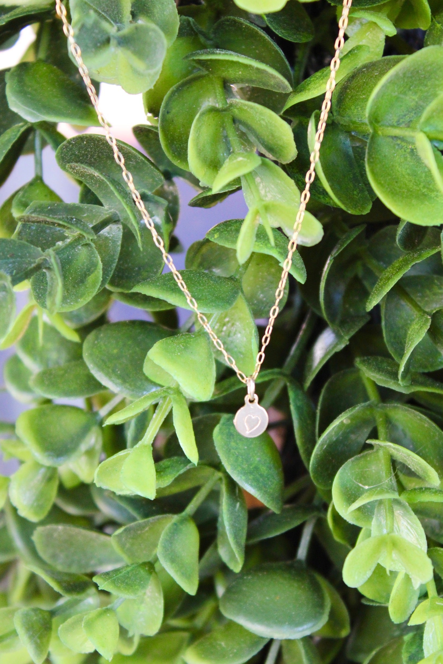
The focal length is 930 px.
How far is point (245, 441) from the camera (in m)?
0.19
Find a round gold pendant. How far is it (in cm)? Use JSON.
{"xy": [251, 419], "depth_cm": 19.1}
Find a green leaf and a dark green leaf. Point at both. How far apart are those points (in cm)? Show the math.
Green leaf: at (109, 174), depth ≈ 19.5 cm
Dark green leaf: at (281, 603), depth ≈ 19.2 cm
Offset in the image plane ≈ 9.6 cm
Depth offset = 19.5 - 19.2 = 0.3 cm
Distance = √(offset in the image plane² + depth offset²) = √(9.6² + 0.3²) = 9.6 cm
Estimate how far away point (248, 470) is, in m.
0.18
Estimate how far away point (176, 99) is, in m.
0.18
